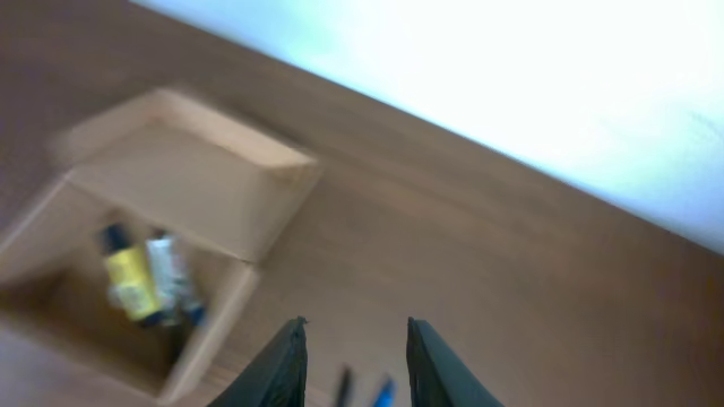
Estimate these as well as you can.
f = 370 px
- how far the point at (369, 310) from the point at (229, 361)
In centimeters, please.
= 16.6
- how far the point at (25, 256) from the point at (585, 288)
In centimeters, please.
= 64.5
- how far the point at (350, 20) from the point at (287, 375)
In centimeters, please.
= 44.0
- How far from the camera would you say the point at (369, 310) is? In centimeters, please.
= 44.3
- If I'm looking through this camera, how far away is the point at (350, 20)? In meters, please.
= 0.434
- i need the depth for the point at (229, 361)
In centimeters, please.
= 39.9
